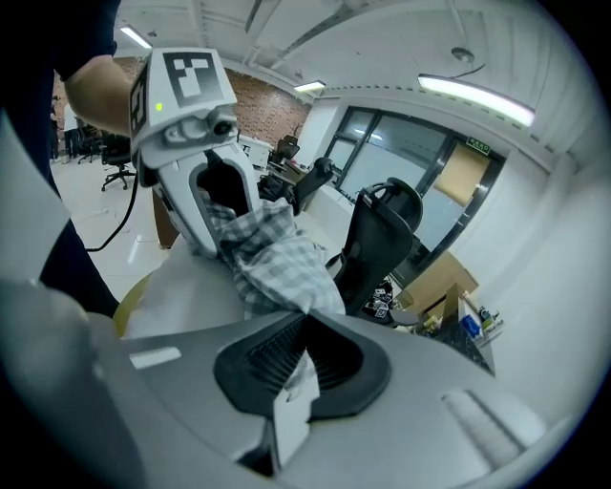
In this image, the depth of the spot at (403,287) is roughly 2.20 meters.
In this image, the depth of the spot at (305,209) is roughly 2.98 meters.
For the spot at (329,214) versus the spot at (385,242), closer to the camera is the spot at (385,242).
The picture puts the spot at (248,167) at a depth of 0.16 meters.
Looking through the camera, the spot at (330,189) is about 3.02 meters away.
